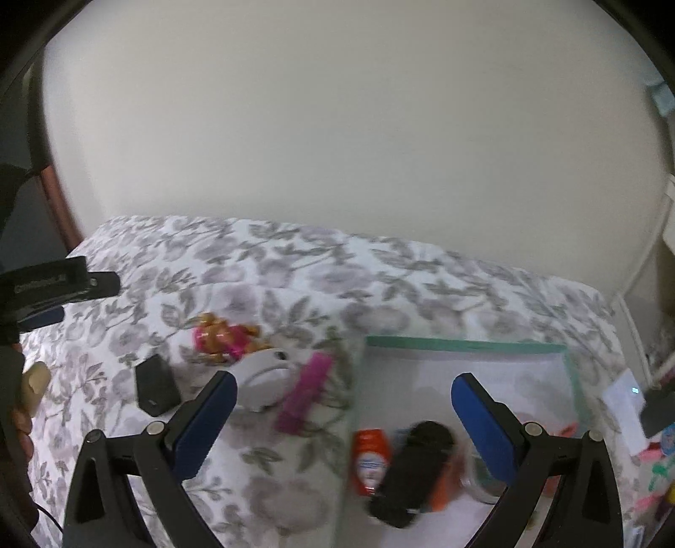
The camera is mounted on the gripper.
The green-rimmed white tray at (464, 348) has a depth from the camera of 22.1cm.
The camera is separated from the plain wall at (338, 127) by 30.8cm.
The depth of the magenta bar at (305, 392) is 21.0cm.
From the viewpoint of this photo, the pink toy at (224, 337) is 22.0cm away.
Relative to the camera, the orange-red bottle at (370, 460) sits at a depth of 15.7cm.
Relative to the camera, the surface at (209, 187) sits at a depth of 43.3cm.
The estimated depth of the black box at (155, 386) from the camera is 18.2cm.
